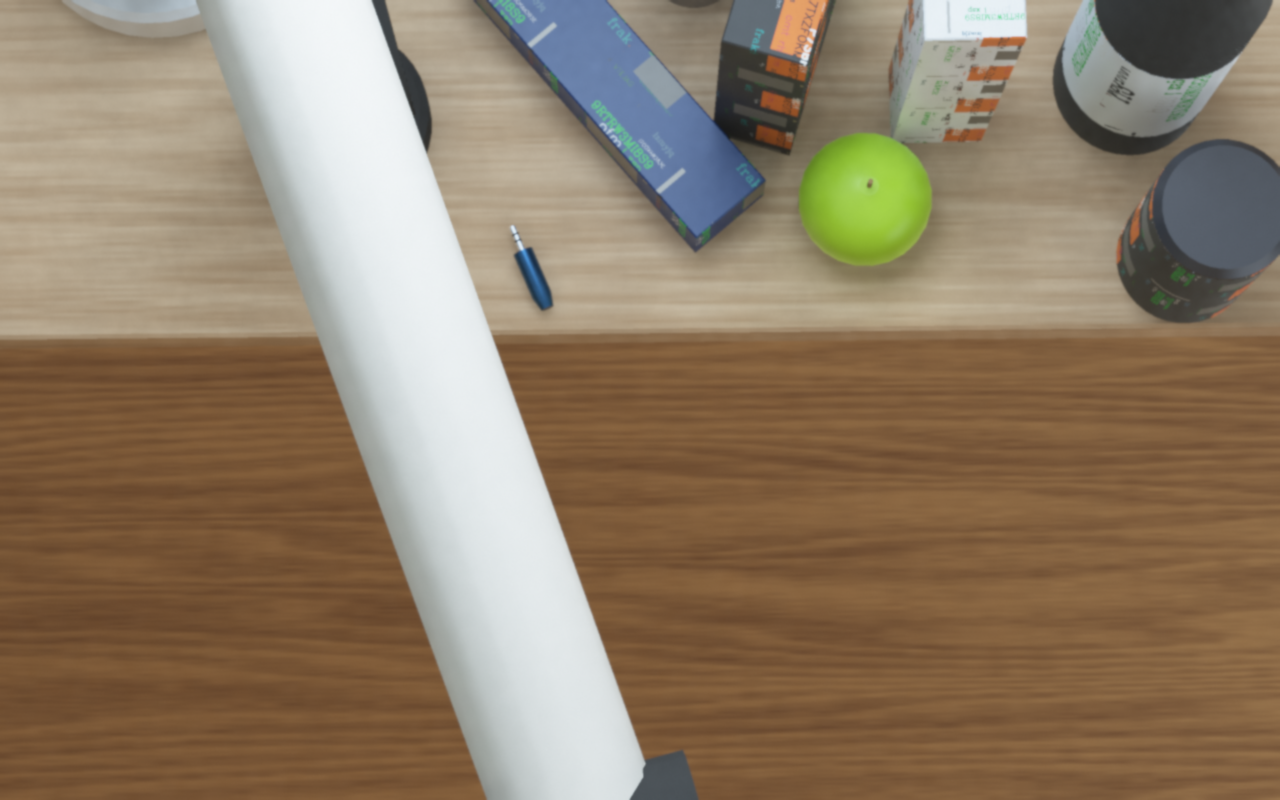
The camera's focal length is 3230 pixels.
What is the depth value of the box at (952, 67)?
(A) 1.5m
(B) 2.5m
A
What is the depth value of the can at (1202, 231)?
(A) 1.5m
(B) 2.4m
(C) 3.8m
A
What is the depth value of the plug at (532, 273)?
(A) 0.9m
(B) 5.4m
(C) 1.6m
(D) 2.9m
C
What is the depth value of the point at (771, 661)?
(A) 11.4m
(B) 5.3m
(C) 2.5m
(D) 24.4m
C
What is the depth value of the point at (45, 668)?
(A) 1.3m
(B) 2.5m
B
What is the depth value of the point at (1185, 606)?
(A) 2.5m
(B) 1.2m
A
